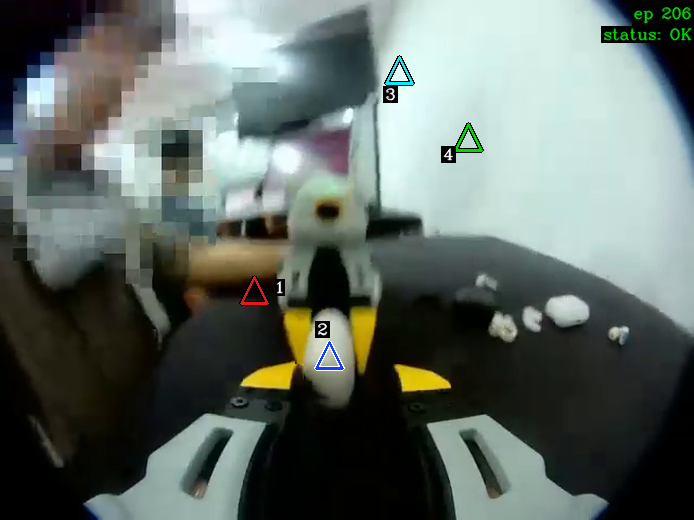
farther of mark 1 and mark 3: mark 3
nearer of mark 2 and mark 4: mark 2
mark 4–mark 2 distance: 0.90 metres
